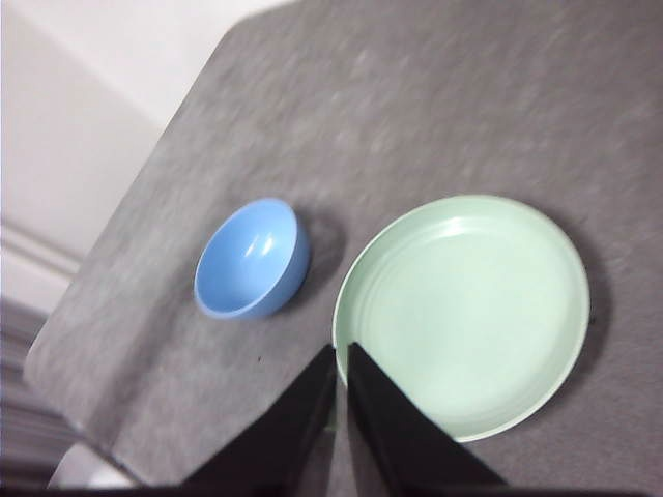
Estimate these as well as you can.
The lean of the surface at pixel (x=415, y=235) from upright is 50 deg.
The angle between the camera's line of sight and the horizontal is 44 deg.
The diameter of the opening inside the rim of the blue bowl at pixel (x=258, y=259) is 131 mm.
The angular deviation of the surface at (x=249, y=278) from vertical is 61 deg.
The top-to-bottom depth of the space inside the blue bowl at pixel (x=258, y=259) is 51 mm.
